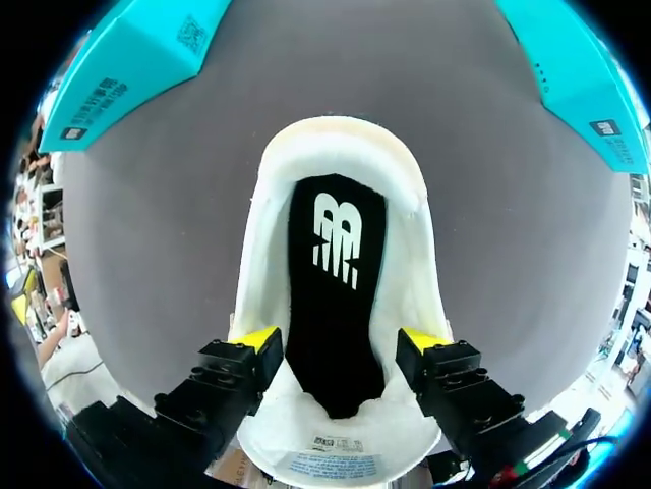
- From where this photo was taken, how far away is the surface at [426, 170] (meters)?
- 0.157 meters.
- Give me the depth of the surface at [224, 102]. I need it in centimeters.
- 14.3 centimeters.
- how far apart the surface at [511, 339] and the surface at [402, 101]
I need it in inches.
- 11.8 inches.
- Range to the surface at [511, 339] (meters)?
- 0.196 meters.
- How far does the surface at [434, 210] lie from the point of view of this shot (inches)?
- 6.5 inches.
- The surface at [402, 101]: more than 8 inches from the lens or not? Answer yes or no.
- No.
